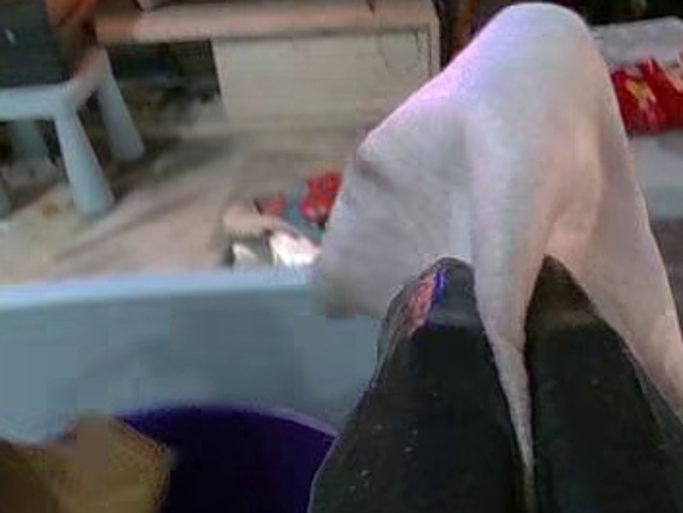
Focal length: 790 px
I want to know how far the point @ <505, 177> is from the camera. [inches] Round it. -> The depth is 3in.
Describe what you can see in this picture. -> Two dark gripper fingers hold up a piece of pale, whitish cloth-like material in front of the camera. Below it are a light blue-grey edge and a dark purple rounded container, with something tan in the lower left corner. The blurry background shows a light-coloured stool or chair, a low pale piece of furniture, and some red items.
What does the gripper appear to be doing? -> It seems to be picking up or moving a piece of pale cloth.
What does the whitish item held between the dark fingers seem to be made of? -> Soft fabric, by the look of it
